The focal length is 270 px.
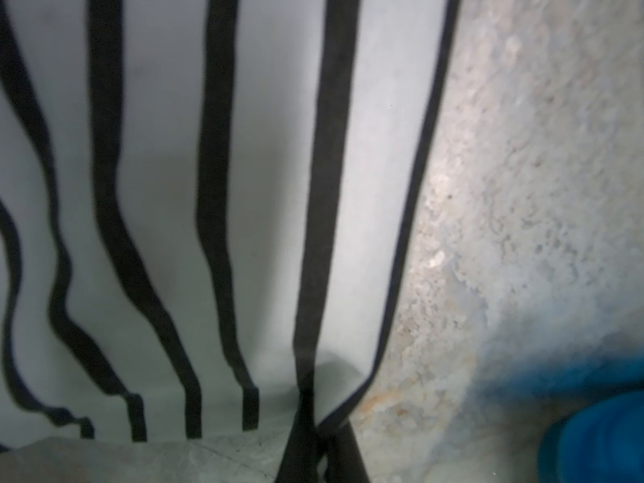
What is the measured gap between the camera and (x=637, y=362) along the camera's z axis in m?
0.089

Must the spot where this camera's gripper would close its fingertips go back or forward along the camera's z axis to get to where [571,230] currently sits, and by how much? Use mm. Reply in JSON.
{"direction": "back", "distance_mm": 19}

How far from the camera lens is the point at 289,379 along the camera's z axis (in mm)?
85

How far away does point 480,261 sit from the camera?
7.8 cm

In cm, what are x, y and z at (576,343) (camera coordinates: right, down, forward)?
(8.1, 3.0, 8.7)

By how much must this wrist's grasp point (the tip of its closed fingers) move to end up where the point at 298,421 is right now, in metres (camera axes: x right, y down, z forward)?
(-0.004, -0.005, -0.016)

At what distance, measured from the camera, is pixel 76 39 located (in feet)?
0.175

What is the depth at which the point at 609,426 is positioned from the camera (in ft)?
0.253

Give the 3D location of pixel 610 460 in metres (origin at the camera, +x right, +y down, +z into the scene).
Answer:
(0.077, 0.055, 0.073)

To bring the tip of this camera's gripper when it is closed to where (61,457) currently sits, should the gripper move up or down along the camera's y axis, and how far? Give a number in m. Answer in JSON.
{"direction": "down", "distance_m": 0.034}

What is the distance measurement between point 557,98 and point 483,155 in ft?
0.060

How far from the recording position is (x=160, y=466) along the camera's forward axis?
11.3 centimetres

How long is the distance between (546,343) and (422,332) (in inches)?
1.58

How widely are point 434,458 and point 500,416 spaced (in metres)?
0.031

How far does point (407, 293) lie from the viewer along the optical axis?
82 millimetres

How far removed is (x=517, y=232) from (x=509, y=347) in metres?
0.038

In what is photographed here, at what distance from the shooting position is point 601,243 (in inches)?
2.96

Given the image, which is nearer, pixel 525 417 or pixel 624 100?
pixel 624 100

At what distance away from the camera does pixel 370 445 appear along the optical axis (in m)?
0.106

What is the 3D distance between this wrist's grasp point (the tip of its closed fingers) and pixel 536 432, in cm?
8.5

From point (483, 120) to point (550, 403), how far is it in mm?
96

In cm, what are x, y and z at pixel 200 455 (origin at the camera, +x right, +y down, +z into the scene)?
(-5.1, 8.3, 11.0)

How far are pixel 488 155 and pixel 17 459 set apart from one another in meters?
0.212
